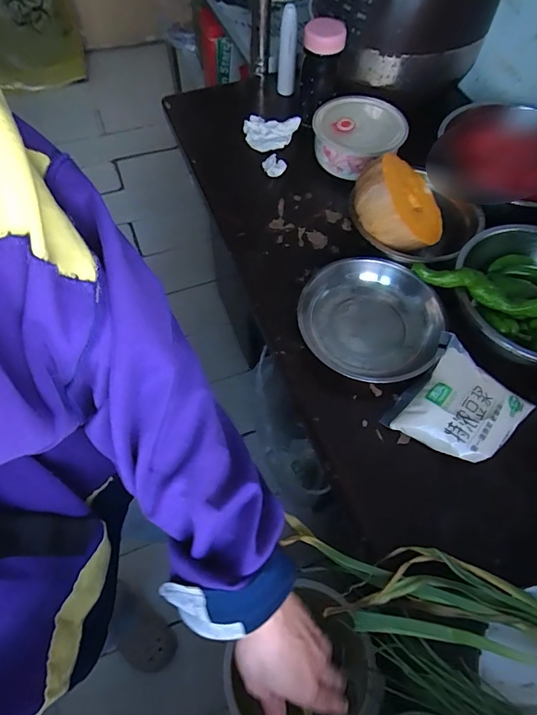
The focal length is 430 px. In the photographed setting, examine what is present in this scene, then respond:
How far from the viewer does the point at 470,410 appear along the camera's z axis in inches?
19.46

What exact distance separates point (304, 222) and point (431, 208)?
0.633 ft

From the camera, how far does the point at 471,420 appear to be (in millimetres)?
492

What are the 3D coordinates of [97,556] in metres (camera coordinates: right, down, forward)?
(-0.173, 0.201, 0.433)

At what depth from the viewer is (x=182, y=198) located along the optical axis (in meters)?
1.98

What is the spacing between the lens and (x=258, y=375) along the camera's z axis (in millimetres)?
931

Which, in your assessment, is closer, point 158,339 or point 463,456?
point 158,339

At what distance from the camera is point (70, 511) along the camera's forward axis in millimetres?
383

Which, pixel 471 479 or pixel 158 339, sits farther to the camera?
pixel 471 479

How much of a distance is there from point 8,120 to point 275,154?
2.059 ft

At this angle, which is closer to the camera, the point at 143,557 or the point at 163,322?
the point at 163,322

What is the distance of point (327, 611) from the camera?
437 mm

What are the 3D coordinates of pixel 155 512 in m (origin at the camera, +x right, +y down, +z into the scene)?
(-0.083, 0.113, 0.313)

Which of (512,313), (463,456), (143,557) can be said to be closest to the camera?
(463,456)

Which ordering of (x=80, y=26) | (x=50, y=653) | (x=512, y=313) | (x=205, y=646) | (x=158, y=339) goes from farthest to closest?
(x=80, y=26) > (x=205, y=646) > (x=512, y=313) > (x=50, y=653) > (x=158, y=339)

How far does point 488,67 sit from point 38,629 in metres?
1.11

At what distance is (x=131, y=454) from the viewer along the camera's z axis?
0.31 metres

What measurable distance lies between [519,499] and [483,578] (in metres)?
0.11

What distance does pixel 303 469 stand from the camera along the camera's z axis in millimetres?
942

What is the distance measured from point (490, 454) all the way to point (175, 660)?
92.4cm

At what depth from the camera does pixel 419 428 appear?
0.51m

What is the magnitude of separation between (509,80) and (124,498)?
0.98 meters

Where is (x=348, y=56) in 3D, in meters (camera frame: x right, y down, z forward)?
(0.137, -0.516, 0.735)
